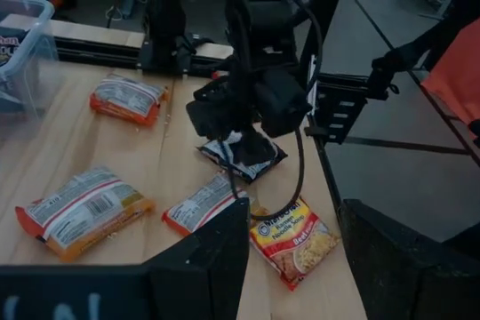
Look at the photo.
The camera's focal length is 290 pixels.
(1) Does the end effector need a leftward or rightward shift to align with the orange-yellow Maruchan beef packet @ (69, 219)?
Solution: left
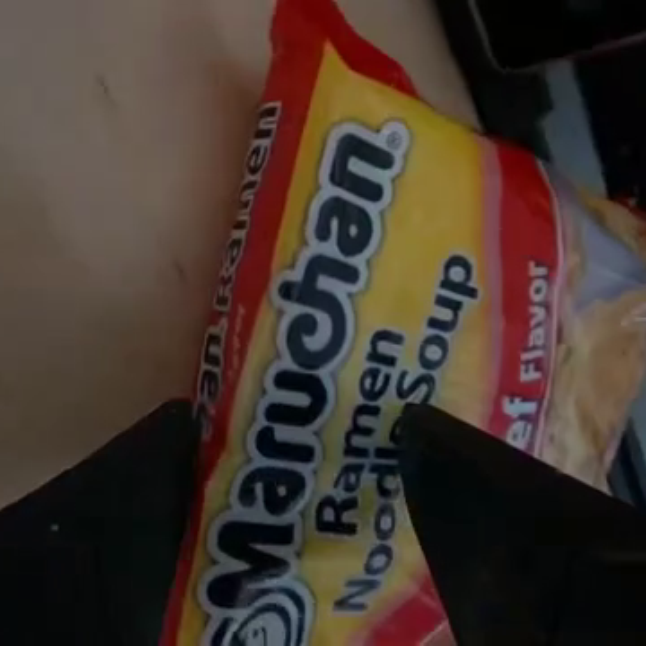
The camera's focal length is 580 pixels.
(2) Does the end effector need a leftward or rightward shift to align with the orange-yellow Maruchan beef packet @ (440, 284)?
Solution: right
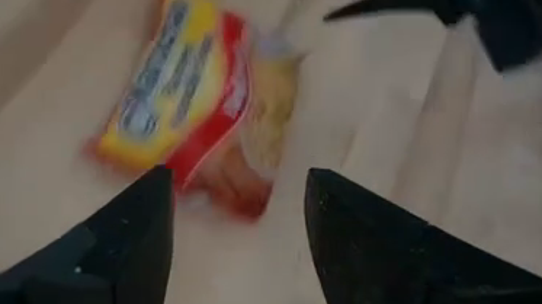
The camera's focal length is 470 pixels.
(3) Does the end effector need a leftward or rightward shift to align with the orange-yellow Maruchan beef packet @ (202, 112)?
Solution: left
